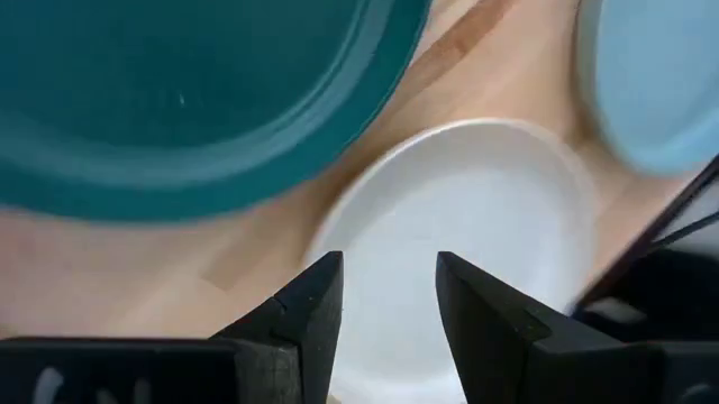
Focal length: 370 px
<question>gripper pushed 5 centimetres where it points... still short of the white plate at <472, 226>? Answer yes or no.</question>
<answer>Yes</answer>
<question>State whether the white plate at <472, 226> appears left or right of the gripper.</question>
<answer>right</answer>
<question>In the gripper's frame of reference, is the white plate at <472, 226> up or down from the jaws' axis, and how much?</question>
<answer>3.4 centimetres down</answer>
